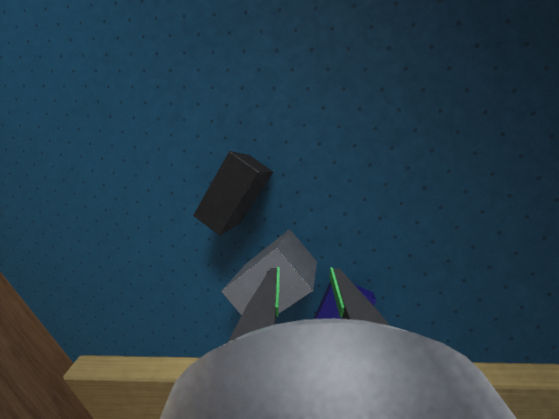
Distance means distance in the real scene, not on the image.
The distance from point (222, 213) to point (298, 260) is 95 millimetres.
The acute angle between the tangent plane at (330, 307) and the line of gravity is 90 degrees.
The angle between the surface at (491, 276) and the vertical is 90 degrees.
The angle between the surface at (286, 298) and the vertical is 90 degrees.
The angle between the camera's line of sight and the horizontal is 74 degrees.
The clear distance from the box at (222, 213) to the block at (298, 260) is 47 millimetres.
